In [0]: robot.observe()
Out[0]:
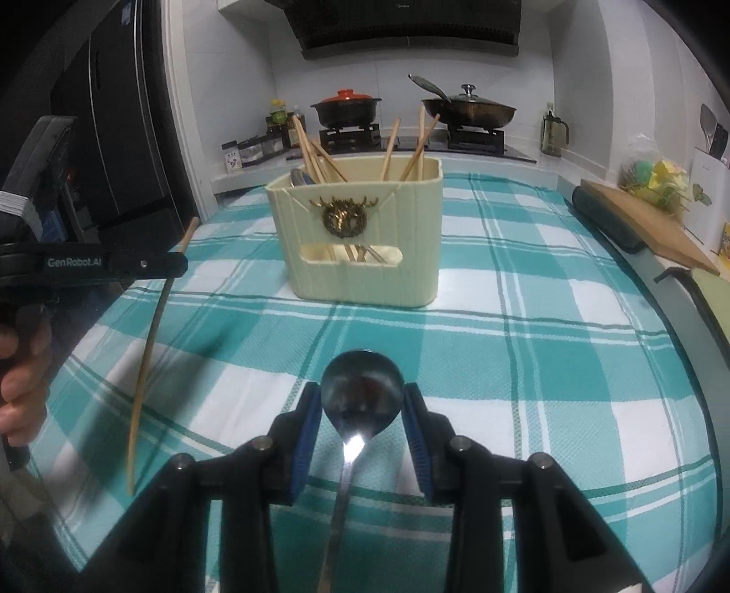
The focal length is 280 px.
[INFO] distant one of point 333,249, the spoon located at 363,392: point 333,249
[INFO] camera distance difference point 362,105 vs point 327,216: 51.1 cm
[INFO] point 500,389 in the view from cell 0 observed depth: 19.1 cm
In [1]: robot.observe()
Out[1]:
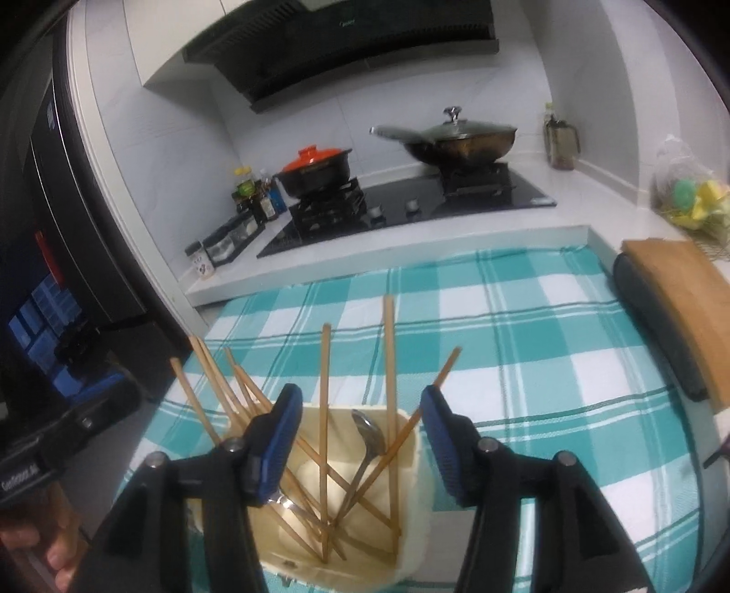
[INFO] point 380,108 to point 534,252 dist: 74.4 cm
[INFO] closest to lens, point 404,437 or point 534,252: point 404,437
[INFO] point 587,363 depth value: 25.9 cm
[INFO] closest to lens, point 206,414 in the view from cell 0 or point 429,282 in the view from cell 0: point 206,414 in the view from cell 0
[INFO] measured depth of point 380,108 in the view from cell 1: 78.9 cm
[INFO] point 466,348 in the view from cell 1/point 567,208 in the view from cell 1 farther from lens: point 567,208 in the view from cell 1
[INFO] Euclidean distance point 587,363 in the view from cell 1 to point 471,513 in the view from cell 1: 22.6 cm
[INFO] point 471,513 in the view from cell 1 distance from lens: 19.7 cm
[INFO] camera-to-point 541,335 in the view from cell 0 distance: 22.4 cm
